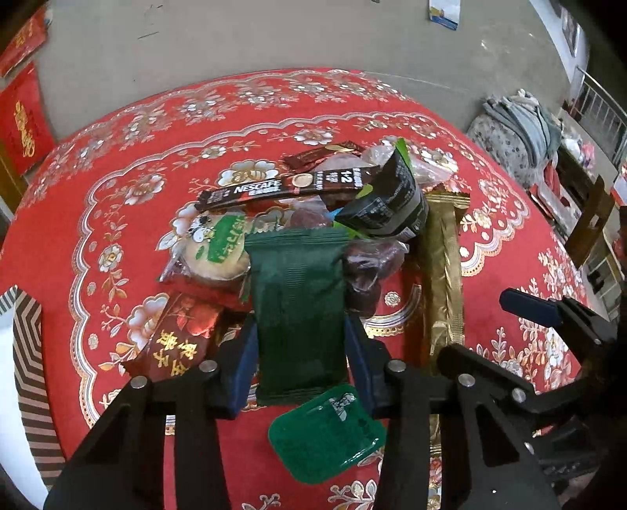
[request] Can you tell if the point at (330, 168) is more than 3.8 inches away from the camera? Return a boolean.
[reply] True
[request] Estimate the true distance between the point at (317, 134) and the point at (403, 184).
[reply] They're about 195 millimetres apart.
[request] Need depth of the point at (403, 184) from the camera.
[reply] It's roughly 115 millimetres from the lens.
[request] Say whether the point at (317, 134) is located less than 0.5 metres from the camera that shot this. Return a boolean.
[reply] True
